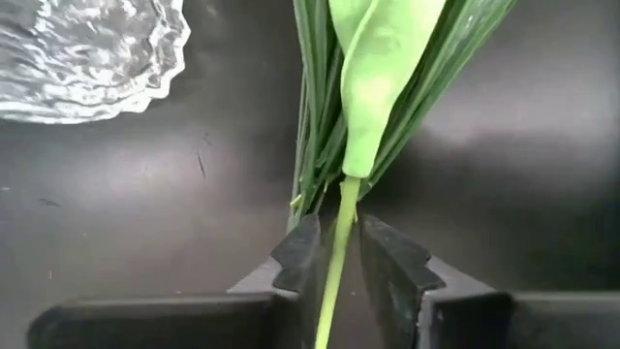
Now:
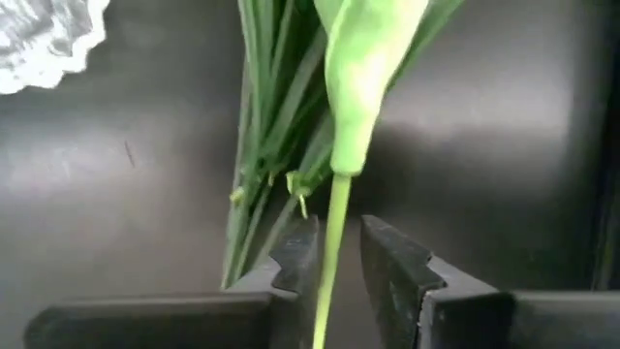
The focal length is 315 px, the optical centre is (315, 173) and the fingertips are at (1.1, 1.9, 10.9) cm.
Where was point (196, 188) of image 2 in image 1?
[259, 194]
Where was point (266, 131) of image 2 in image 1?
[324, 142]
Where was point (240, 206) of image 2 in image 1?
[298, 211]
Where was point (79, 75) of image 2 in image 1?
[164, 99]
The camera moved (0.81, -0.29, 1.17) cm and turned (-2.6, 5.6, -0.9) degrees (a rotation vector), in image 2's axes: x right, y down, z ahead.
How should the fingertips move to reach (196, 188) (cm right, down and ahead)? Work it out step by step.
Same point in image 1: (259, 194)
Lens distortion: small
With the camera's turn undone = (259, 194) rotated by (2.6, -5.6, 0.9) degrees = (226, 179)
Shift in x = 226 - 196 = 30 px
Pixels from centre = 226 - 315 = -89 px
Depth = (focal length * move right - pixels from centre * move ahead) / shift = (315 * 0.81 - (-89) * 1.17) / 30 = (255.15 - (-104.13)) / 30 = 359.28 / 30 = 12.0 cm
Right of the camera = (x - centre x) * depth / focal length = (196 - 315) * 12.0 / 315 = -4.5 cm
Down from the camera = (y - centre y) * depth / focal length = (188 - 173) * 12.0 / 315 = 0.6 cm
Offset = (right, down, depth) - fingertips = (-4.5, 0.6, 12.0) - (1.1, 1.9, 10.9) = (-5.6, -1.3, 1.1) cm
Would closing now pinch that exact spot? no
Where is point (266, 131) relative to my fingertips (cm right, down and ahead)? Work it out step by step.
Same point in image 1: (324, 142)
Lens distortion: small
With the camera's turn undone = (324, 142) rotated by (2.6, -5.6, 0.9) degrees = (294, 127)
Shift in x = 294 - 266 = 28 px
Pixels from centre = 294 - 315 = -21 px
Depth = (focal length * move right - pixels from centre * move ahead) / shift = (315 * 0.81 - (-21) * 1.17) / 28 = (255.15 - (-24.57)) / 28 = 279.72 / 28 = 10.0 cm
Right of the camera = (x - centre x) * depth / focal length = (266 - 315) * 10.0 / 315 = -1.6 cm
Down from the camera = (y - centre y) * depth / focal length = (131 - 173) * 10.0 / 315 = -1.3 cm
Offset = (right, down, depth) - fingertips = (-1.6, -1.3, 10.0) - (1.1, 1.9, 10.9) = (-2.7, -3.2, -0.9) cm
Would closing now pinch that exact spot? no
